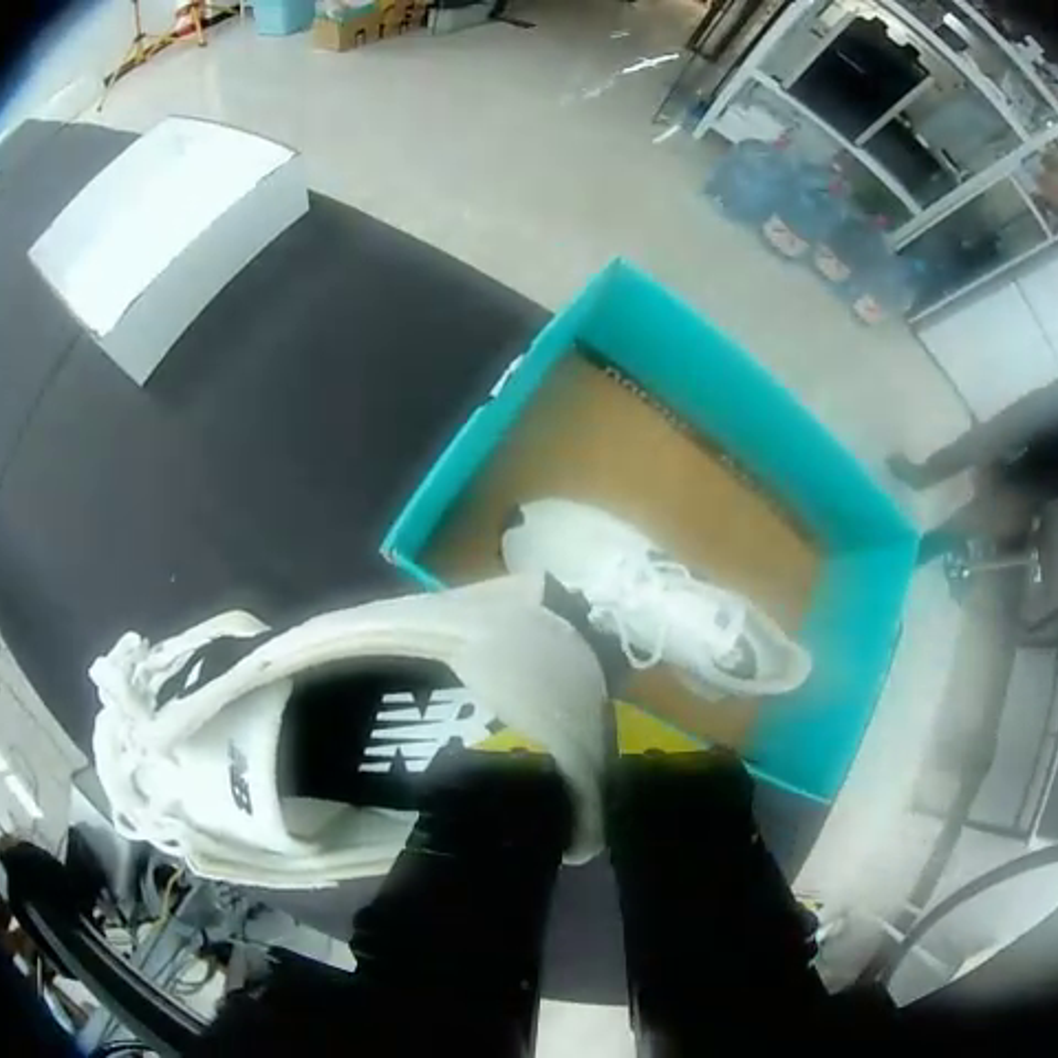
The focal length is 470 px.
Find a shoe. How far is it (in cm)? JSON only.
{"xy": [675, 618], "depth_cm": 34.7}
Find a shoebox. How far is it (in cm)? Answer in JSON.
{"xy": [635, 413], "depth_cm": 47.2}
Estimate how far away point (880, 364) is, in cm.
190.0
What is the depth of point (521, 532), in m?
0.37
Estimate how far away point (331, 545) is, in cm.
36.6
